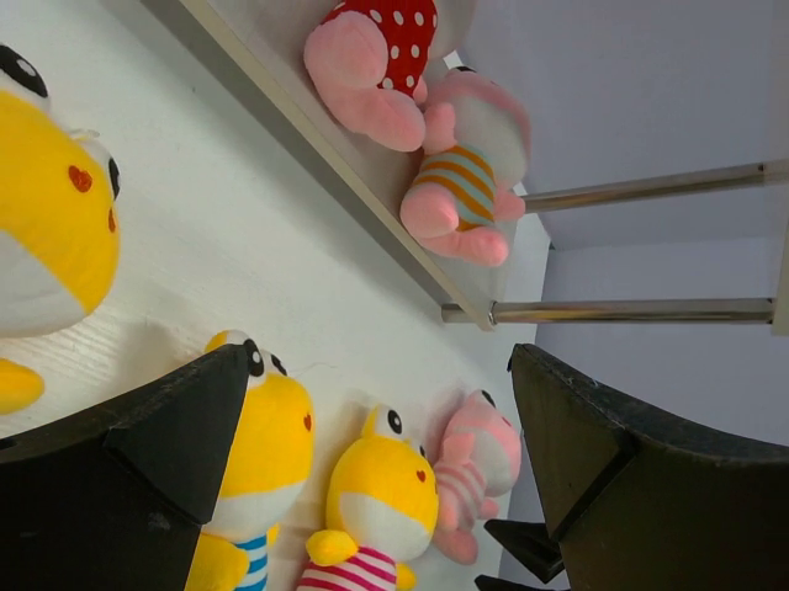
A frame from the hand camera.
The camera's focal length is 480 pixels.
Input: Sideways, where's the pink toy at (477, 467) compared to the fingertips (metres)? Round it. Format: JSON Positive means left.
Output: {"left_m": -0.10}
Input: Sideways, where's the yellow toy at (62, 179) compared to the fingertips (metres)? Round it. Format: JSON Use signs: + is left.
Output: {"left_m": 0.13}
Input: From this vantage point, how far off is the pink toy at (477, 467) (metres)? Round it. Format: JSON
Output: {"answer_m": 0.54}
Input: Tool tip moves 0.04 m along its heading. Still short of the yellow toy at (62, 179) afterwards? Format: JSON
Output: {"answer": true}
